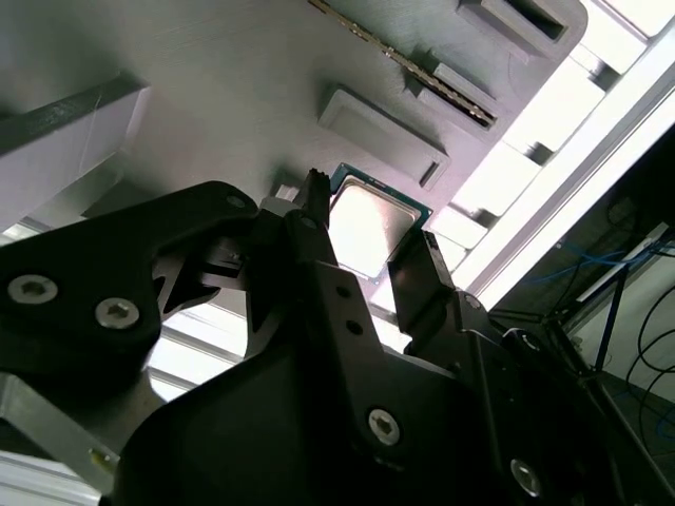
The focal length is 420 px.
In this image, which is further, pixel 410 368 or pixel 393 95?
pixel 393 95

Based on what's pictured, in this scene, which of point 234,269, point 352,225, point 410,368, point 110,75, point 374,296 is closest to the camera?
point 410,368

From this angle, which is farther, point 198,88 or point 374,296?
point 374,296

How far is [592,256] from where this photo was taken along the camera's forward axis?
122.9 centimetres

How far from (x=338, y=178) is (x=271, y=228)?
4.0 cm

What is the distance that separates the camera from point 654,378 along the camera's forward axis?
1315 millimetres

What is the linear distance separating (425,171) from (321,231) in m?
0.089

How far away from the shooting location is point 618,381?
1320 millimetres

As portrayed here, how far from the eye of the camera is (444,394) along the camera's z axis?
0.085 metres

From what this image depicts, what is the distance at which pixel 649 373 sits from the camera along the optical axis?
51.28 inches

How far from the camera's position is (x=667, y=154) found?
953mm

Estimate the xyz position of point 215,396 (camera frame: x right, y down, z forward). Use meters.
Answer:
(-0.019, 0.023, 0.065)

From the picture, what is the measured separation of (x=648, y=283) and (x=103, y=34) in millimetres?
1330

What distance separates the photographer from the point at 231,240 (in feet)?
0.355

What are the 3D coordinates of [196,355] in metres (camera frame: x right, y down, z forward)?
(-0.090, 0.069, 0.270)

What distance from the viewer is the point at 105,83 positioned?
164mm

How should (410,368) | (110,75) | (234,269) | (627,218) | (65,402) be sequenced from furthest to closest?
(627,218)
(110,75)
(234,269)
(410,368)
(65,402)

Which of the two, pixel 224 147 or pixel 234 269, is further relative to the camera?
pixel 224 147

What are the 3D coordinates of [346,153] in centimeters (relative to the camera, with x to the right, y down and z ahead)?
(0.5, -4.4, 19.0)

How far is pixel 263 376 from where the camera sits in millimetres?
72

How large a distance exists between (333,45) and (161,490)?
0.532ft

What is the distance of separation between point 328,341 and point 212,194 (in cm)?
5.4

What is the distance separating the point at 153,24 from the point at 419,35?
10.5cm
